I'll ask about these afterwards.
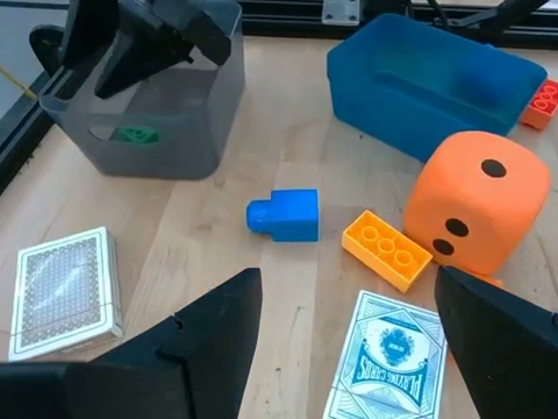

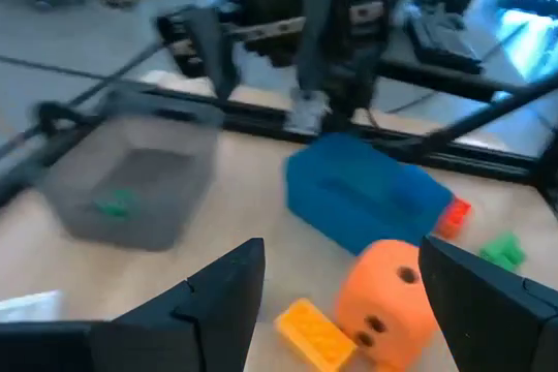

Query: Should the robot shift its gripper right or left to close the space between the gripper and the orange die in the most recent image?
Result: right
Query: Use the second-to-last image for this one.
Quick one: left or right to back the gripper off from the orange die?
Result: left
